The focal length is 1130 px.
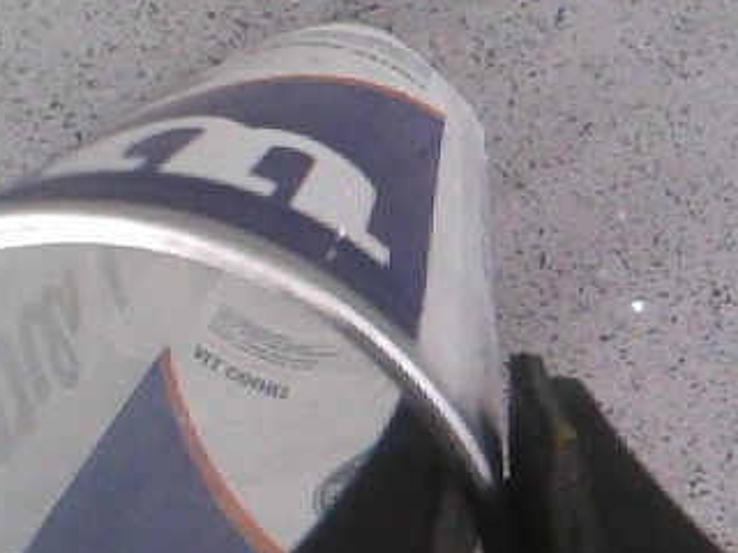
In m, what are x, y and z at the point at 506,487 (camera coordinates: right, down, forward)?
(0.013, 0.021, 0.111)

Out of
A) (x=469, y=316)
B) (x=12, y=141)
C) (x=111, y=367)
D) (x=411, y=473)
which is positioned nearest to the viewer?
(x=411, y=473)

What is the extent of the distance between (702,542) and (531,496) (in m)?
0.021

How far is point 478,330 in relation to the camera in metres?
0.130

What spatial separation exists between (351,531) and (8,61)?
0.254 meters

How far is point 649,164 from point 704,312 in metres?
0.046

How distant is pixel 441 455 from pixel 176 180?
0.039 m

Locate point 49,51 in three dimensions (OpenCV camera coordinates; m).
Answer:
(-0.085, -0.061, 0.312)

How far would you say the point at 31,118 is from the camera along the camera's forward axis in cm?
31.0

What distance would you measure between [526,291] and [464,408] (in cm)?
21.2

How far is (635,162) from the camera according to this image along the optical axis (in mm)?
323

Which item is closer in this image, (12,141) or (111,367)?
(111,367)

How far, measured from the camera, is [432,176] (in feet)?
0.553

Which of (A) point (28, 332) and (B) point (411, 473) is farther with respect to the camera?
(A) point (28, 332)

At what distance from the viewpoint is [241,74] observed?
18.3 centimetres

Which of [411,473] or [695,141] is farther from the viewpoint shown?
[695,141]

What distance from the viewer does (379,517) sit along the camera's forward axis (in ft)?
0.298

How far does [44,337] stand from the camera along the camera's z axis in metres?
0.172

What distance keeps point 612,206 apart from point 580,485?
0.236 meters

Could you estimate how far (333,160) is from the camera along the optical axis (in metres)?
0.140

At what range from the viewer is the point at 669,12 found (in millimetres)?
331

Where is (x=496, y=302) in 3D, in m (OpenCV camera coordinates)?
(0.036, 0.007, 0.315)

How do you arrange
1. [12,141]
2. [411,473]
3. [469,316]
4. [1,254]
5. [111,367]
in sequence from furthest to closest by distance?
1. [12,141]
2. [111,367]
3. [1,254]
4. [469,316]
5. [411,473]
